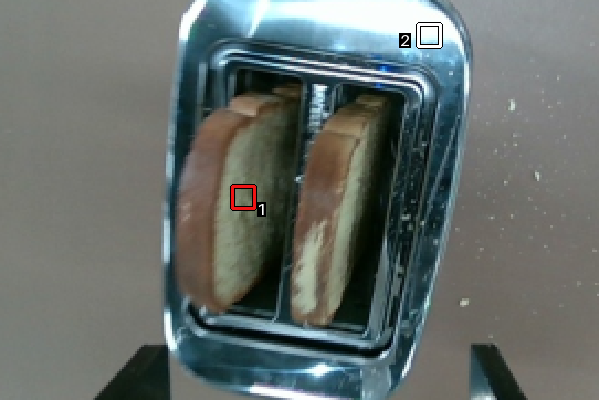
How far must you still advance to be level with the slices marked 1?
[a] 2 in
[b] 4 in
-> b
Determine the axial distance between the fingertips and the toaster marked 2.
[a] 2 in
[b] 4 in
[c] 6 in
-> b
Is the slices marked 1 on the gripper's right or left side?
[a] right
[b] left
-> b
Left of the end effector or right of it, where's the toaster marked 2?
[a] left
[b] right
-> b
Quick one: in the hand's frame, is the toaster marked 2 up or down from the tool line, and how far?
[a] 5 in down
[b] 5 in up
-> b
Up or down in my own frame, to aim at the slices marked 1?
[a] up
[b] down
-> a
